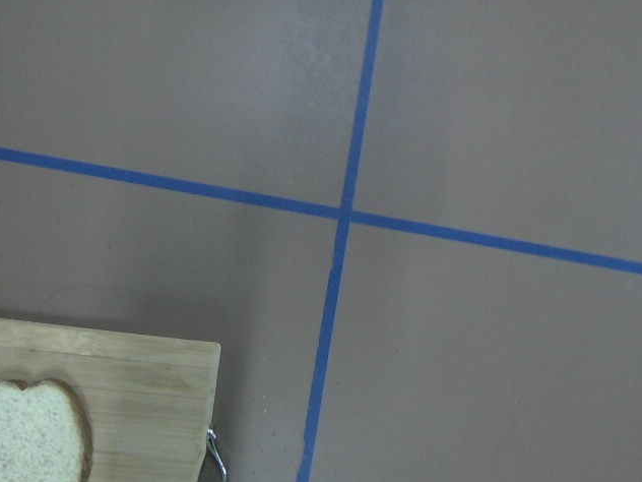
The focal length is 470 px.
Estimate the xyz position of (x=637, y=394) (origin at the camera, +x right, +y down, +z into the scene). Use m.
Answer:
(0.272, 0.132, 0.402)

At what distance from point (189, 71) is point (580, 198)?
0.366m

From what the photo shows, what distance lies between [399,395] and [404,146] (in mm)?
212

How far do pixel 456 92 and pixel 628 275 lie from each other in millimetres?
223

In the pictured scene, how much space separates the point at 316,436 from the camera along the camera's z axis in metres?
0.378

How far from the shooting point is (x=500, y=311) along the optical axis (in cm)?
40.2

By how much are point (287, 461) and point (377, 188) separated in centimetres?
23.6

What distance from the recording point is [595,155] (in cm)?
42.7

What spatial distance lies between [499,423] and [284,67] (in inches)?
14.02

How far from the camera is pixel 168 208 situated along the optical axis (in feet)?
1.289

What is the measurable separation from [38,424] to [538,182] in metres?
0.451

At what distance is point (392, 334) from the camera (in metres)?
0.393

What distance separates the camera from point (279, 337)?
38.6 centimetres

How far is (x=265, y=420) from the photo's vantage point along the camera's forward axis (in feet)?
1.237

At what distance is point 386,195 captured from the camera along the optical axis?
408 mm

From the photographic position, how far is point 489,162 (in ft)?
1.374

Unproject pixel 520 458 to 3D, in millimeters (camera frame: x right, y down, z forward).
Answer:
(165, 180, 388)

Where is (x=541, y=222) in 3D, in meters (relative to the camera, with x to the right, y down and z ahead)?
(0.196, -0.017, 0.415)

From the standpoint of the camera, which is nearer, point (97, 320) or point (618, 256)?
point (97, 320)

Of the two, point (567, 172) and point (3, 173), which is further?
point (567, 172)

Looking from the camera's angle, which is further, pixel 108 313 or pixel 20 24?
pixel 20 24
